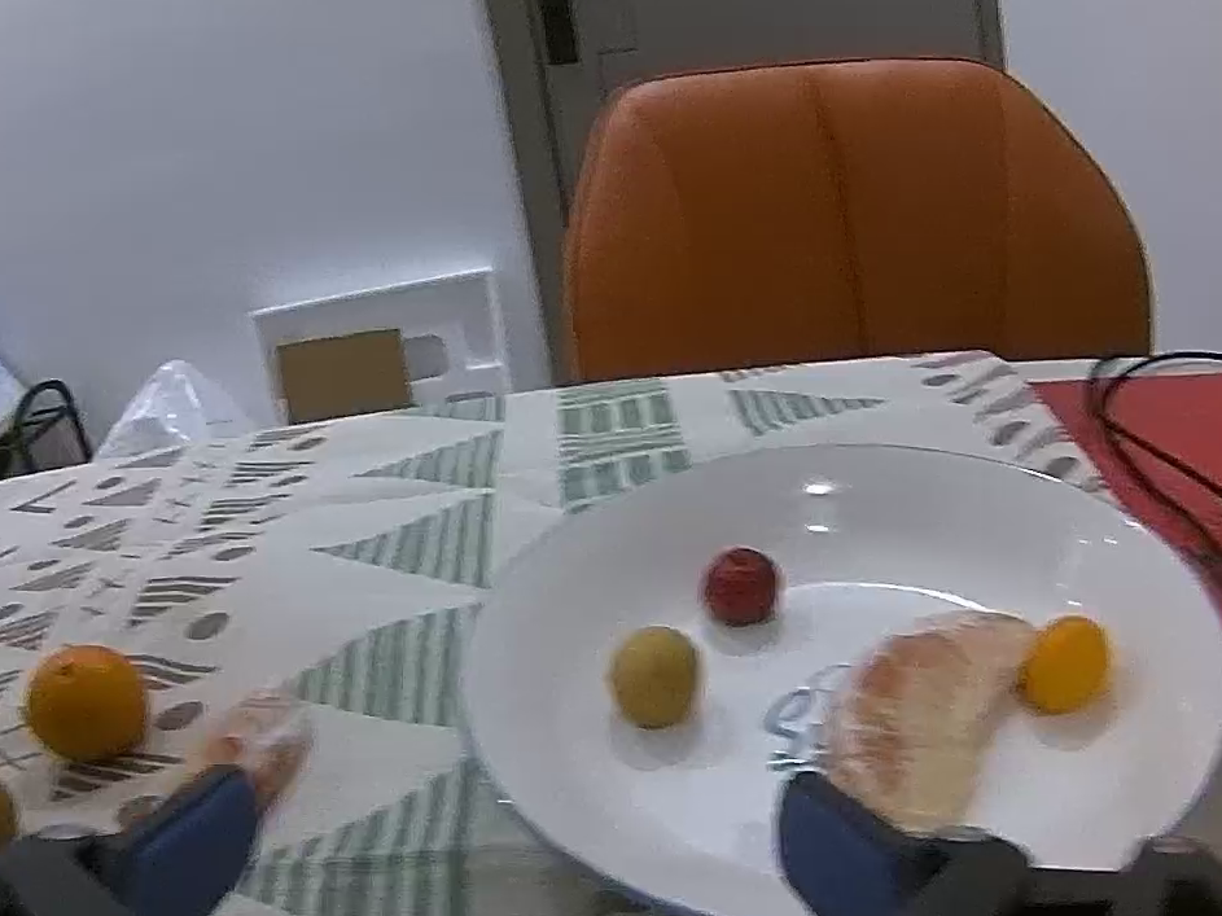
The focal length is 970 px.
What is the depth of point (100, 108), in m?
1.568
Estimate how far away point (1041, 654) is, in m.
0.230
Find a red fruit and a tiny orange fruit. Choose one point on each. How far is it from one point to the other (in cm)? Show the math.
Red fruit: pixel (739, 591), depth ≈ 29.1 cm
Tiny orange fruit: pixel (83, 702), depth ≈ 28.9 cm
Offset in the image plane ≈ 21.1 cm
Depth offset = 29.1 − 28.9 = 0.2 cm
Total distance = √(offset in the image plane² + depth offset²) = √(21.1² + 0.2²) = 21.1 cm
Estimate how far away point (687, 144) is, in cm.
68.0
